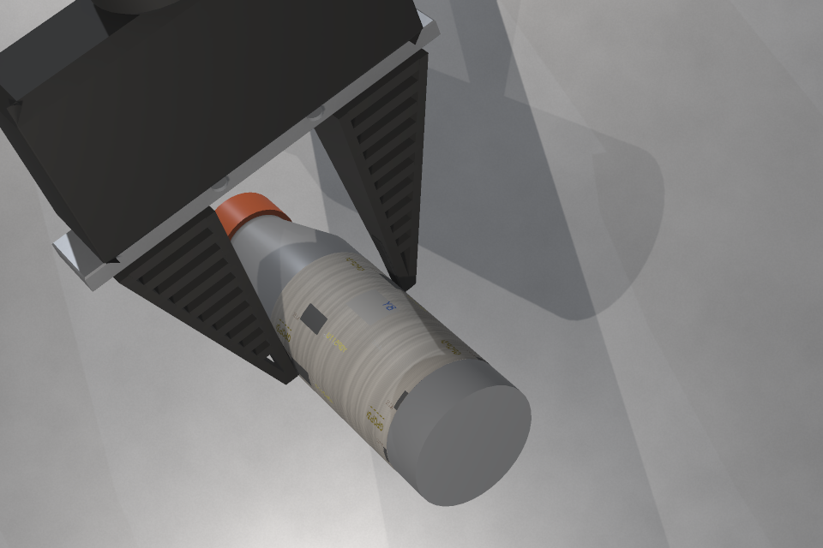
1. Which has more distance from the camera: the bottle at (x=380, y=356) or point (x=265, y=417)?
It's point (x=265, y=417).
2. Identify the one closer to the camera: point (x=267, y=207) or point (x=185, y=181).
Point (x=185, y=181).
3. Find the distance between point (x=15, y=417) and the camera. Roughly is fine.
Roughly 77 cm.
